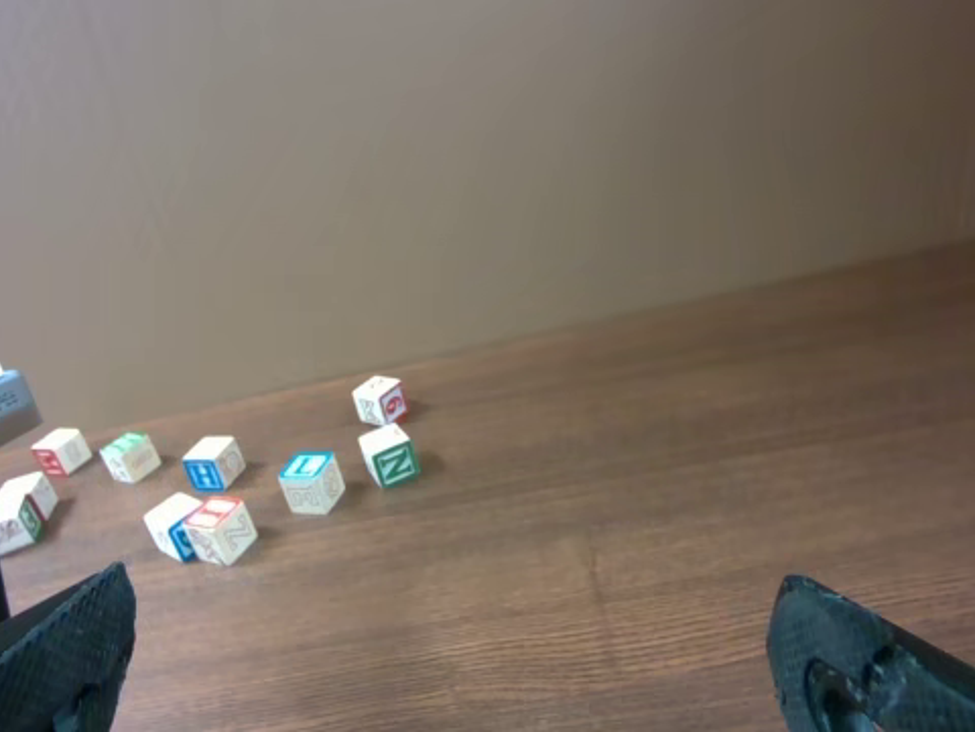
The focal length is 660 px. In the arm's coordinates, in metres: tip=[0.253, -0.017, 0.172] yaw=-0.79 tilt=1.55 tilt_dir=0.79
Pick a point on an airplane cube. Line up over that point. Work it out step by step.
Airplane cube: at (311, 484)
Spot straight below the gripper: below the picture
Gap right in the picture: about -0.131 m
Gap up in the picture: about 0.288 m
Picture right, in the arm's axes = (cos(yaw), sin(yaw)) = (cos(-0.79), sin(-0.79)) = (0.704, -0.710)
Picture up, in the arm's axes = (-sin(yaw), cos(yaw)) = (0.710, 0.704)
Move = gap right * picture right + gap up * picture up = -0.131 * (0.704, -0.710) + 0.288 * (0.710, 0.704) = (0.112, 0.296) m
Target = tip + move = (0.253, -0.017) + (0.112, 0.296) = (0.365, 0.279) m
Distance to move = sqrt(0.112^2 + 0.296^2) = 0.316 m
Lined up before moving (within 0.02 m)? 0.316 >= 0.02, so no
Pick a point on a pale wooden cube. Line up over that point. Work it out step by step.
Pale wooden cube: at (222, 529)
Spot straight below the gripper: below the picture
Gap right in the picture: about -0.184 m
Gap up in the picture: about 0.255 m
Picture right, in the arm's axes = (cos(yaw), sin(yaw)) = (cos(-0.79), sin(-0.79)) = (0.704, -0.710)
Picture up, in the arm's axes = (-sin(yaw), cos(yaw)) = (0.710, 0.704)
Move = gap right * picture right + gap up * picture up = -0.184 * (0.704, -0.710) + 0.255 * (0.710, 0.704) = (0.052, 0.310) m
Target = tip + move = (0.253, -0.017) + (0.052, 0.310) = (0.305, 0.293) m
Distance to move = sqrt(0.052^2 + 0.310^2) = 0.314 m
Lined up before moving (within 0.02 m)? 0.314 >= 0.02, so no
